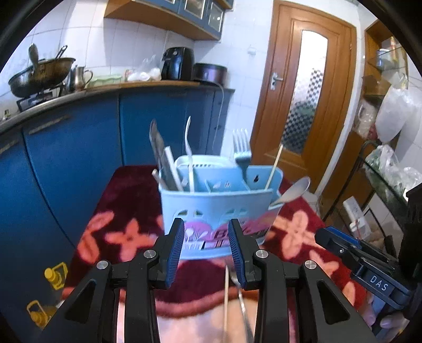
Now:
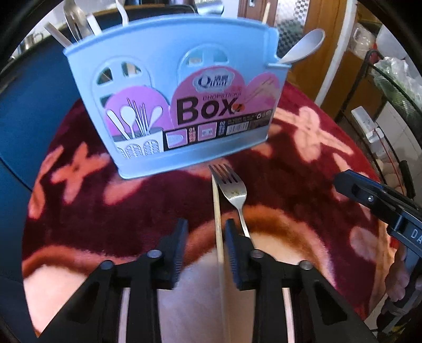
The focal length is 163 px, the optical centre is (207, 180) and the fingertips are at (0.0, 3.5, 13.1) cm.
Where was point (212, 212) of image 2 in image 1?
[223, 285]
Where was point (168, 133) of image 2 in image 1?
[207, 242]
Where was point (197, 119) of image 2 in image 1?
[224, 237]
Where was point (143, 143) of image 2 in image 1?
[191, 244]
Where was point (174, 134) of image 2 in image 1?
[210, 243]
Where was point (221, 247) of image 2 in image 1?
[227, 305]
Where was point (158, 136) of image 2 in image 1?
[201, 243]
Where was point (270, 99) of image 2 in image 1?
[267, 224]
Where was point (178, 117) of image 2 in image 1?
[214, 236]
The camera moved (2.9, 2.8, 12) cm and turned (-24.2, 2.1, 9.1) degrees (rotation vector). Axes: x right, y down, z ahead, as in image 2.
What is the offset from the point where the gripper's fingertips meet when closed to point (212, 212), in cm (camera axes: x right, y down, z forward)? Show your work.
Match in image 1: (223, 285)
Lens distortion: too large to triangulate
Depth: about 13.6 cm
Right of the camera = (x - centre x) * depth / focal length = (212 - 207) * 13.6 / 163 = 0.4 cm
Down from the camera = (y - centre y) * depth / focal length = (212 - 180) * 13.6 / 163 = 2.7 cm
From the fingertips = (right, down, depth) - fingertips = (0.4, 2.7, 13.6) - (0.0, 3.5, 13.1) = (0.4, -0.8, 0.5) cm
Between the fingers? maybe
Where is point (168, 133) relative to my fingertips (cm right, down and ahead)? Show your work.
Match in image 1: (207, 242)
Lens distortion: too large to triangulate
Depth: about 13.0 cm
Right of the camera: about -3.3 cm
Down from the camera: about -3.9 cm
From the fingertips = (right, down, depth) - fingertips = (-3.3, -3.9, 13.0) - (0.0, 3.5, 13.1) = (-3.3, -7.4, -0.1) cm
Between the fingers? no
